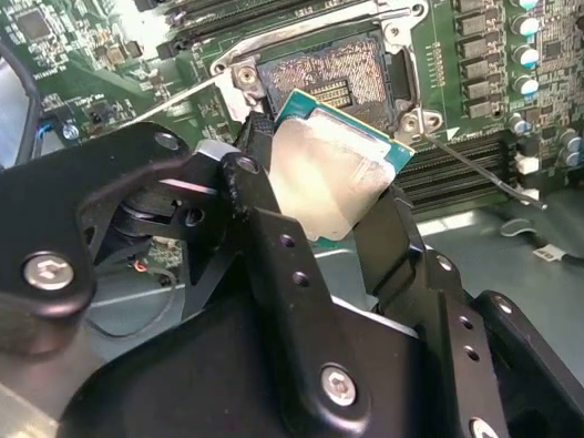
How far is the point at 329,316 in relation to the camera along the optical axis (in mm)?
74

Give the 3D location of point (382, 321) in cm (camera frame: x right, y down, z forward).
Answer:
(1.9, 2.1, 9.1)

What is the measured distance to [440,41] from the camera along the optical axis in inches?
7.79

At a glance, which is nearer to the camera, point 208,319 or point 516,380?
point 208,319

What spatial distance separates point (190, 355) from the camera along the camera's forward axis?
0.209 ft

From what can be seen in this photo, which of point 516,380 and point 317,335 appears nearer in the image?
point 317,335

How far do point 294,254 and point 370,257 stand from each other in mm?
62

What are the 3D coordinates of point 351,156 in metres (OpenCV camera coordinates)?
(0.019, -0.020, 0.138)

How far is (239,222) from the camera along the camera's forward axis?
0.299 ft

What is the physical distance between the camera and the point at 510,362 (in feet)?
0.337

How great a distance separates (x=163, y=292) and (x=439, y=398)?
0.236 metres

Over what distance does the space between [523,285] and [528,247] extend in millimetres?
26

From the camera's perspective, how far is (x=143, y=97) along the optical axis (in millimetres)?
215

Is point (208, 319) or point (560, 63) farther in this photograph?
point (560, 63)

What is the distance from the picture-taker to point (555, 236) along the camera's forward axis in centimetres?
22.5

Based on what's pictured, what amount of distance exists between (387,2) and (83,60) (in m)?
0.143

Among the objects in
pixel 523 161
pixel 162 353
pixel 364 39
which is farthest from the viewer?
pixel 523 161

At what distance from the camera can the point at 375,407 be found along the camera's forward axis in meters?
0.071

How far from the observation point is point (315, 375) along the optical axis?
0.062 meters

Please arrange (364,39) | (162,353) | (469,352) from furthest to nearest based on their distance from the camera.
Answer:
(364,39)
(469,352)
(162,353)

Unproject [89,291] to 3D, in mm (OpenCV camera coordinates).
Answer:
(-29, 10, 62)

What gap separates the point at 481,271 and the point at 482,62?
10.3 centimetres

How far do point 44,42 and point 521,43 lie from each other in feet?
0.726
